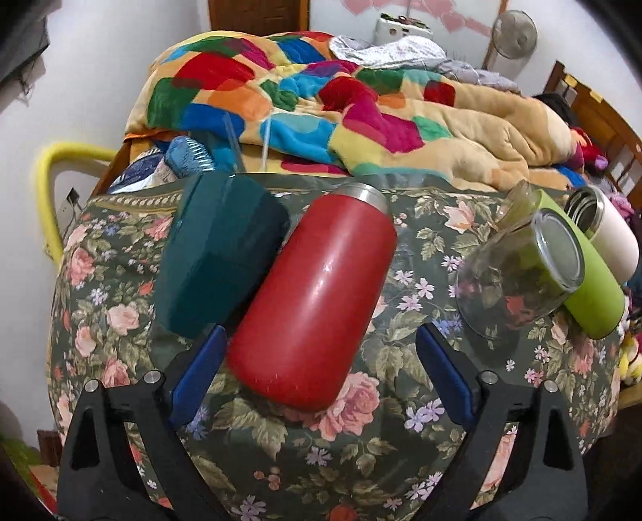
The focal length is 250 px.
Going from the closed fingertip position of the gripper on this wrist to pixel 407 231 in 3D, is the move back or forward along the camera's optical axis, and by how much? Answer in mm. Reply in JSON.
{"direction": "forward", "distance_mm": 57}

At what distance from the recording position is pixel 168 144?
16.45 inches

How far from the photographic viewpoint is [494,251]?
0.421 feet

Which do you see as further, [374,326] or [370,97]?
[370,97]

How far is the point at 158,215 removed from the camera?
13.18 inches

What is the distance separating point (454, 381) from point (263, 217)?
11.6cm

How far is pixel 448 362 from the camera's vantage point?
7.7cm

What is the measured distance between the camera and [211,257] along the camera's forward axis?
11.1 cm

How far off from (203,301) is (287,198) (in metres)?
0.122

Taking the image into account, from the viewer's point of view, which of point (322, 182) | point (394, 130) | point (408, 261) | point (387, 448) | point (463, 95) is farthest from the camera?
point (463, 95)

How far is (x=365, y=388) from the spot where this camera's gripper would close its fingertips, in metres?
0.055

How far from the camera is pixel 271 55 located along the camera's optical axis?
514 millimetres

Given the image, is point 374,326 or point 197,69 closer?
point 374,326

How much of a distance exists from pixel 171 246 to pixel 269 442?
131 millimetres

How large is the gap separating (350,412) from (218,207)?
14.1 cm

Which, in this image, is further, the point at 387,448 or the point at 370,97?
the point at 370,97

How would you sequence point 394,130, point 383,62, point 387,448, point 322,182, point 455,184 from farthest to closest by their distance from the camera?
point 383,62 → point 394,130 → point 455,184 → point 322,182 → point 387,448

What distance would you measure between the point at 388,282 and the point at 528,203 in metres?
0.134

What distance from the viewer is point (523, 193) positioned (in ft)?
0.475

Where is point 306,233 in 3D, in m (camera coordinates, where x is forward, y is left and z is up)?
(0.125, 0.008, 0.012)

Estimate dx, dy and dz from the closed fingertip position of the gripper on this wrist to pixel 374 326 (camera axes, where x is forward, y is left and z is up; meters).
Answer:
(0.026, -0.035, -0.011)

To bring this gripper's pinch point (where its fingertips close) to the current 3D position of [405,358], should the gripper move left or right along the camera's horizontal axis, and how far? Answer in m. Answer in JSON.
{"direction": "right", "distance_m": 0.055}

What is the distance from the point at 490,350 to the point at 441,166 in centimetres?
30.0

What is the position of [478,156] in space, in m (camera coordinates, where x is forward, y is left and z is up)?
(0.382, -0.307, 0.198)

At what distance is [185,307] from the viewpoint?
4.22 inches

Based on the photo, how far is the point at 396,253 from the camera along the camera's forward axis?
18.0 centimetres

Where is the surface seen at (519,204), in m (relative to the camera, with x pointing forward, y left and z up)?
(0.147, -0.158, 0.043)
